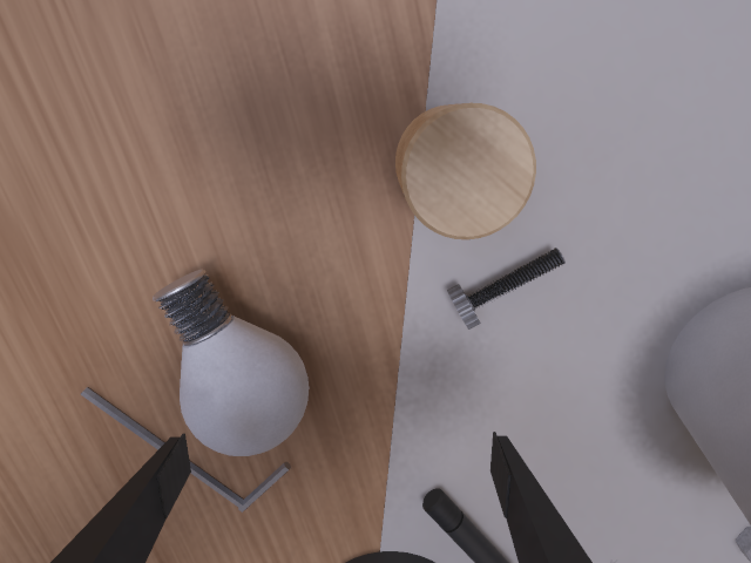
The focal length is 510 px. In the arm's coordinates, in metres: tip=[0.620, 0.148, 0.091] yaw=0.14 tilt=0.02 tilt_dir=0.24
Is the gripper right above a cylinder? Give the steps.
Cylinder: at (466, 169)
Going straight down, the gripper lands at: (349, 339)
Error right in the image ~ 0.031 m
Error up in the image ~ 0.061 m
Image right, in the arm's axes = (cos(yaw), sin(yaw)) = (cos(0.14), sin(0.14)) = (0.990, 0.140)
Image up, in the arm's axes = (-sin(yaw), cos(yaw)) = (-0.140, 0.990)
Move = error right * image right + error up * image up = 0.031 * (0.990, 0.140) + 0.061 * (-0.140, 0.990) = (0.022, 0.065) m
Goal = tip + move = (0.620, 0.148) + (0.022, 0.065) = (0.642, 0.213) m
Distance to move = sqrt(0.022**2 + 0.065**2) = 0.069 m
Lined up (within 0.02 m)? 0.069 >= 0.02, so no
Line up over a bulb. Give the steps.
Bulb: at (232, 372)
Going straight down, the gripper lands at: (349, 339)
Error right in the image ~ -0.031 m
Error up in the image ~ 0.006 m (measured parallel to the ground, though from here the point appears below the landing spot)
Image right, in the arm's axes = (cos(yaw), sin(yaw)) = (cos(0.14), sin(0.14)) = (0.990, 0.140)
Image up, in the arm's axes = (-sin(yaw), cos(yaw)) = (-0.140, 0.990)
Move = error right * image right + error up * image up = -0.031 * (0.990, 0.140) + 0.006 * (-0.140, 0.990) = (-0.032, 0.002) m
Goal = tip + move = (0.620, 0.148) + (-0.032, 0.002) = (0.588, 0.150) m
Distance to move = sqrt((-0.032)**2 + 0.002**2) = 0.032 m
Lined up already (within 0.02 m)? 0.032 >= 0.02, so no
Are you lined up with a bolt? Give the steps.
Bolt: at (502, 285)
Going straight down, the gripper lands at: (349, 339)
Error right in the image ~ 0.049 m
Error up in the image ~ 0.022 m
Image right, in the arm's axes = (cos(yaw), sin(yaw)) = (cos(0.14), sin(0.14)) = (0.990, 0.140)
Image up, in the arm's axes = (-sin(yaw), cos(yaw)) = (-0.140, 0.990)
Move = error right * image right + error up * image up = 0.049 * (0.990, 0.140) + 0.022 * (-0.140, 0.990) = (0.045, 0.029) m
Goal = tip + move = (0.620, 0.148) + (0.045, 0.029) = (0.665, 0.177) m
Distance to move = sqrt(0.045**2 + 0.029**2) = 0.054 m
Lined up (within 0.02 m)? 0.054 >= 0.02, so no
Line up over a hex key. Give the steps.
Hex key: at (196, 469)
Going straight down, the gripper lands at: (349, 339)
Error right in the image ~ -0.059 m
Error up in the image ~ -0.050 m
Image right, in the arm's axes = (cos(yaw), sin(yaw)) = (cos(0.14), sin(0.14)) = (0.990, 0.140)
Image up, in the arm's axes = (-sin(yaw), cos(yaw)) = (-0.140, 0.990)
Move = error right * image right + error up * image up = -0.059 * (0.990, 0.140) + (-0.050) * (-0.140, 0.990) = (-0.051, -0.058) m
Goal = tip + move = (0.620, 0.148) + (-0.051, -0.058) = (0.569, 0.090) m
Distance to move = sqrt((-0.051)**2 + (-0.058)**2) = 0.077 m
Lined up already (within 0.02 m)? 0.077 >= 0.02, so no
